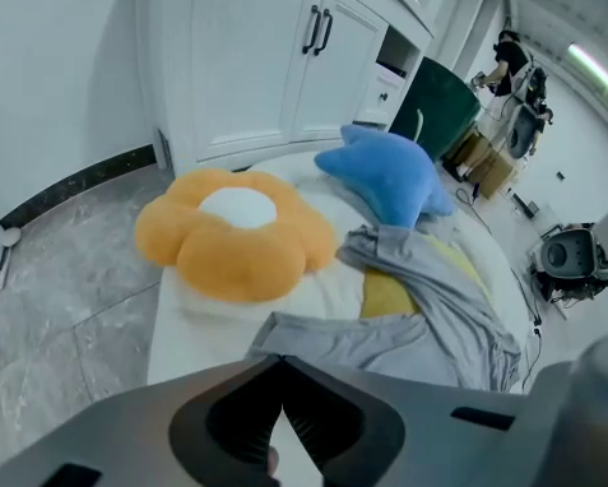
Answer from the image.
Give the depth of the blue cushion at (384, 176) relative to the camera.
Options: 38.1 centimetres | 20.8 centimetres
38.1 centimetres

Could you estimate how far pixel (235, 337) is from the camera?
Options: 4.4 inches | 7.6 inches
7.6 inches

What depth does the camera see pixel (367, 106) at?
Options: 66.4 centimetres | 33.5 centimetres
66.4 centimetres

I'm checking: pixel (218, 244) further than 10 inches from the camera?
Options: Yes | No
No

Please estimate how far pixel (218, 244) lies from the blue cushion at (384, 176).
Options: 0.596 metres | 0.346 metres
0.346 metres

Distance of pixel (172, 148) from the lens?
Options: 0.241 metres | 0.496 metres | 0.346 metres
0.346 metres

